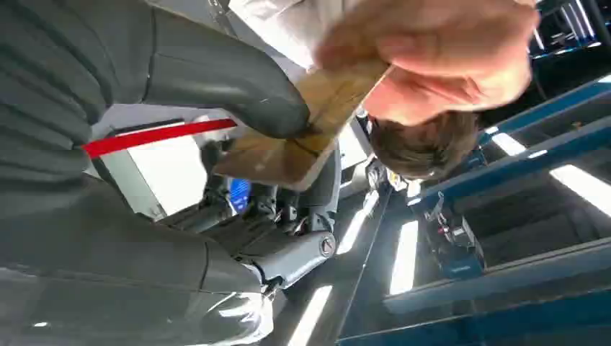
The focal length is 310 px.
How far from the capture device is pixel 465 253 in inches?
77.09

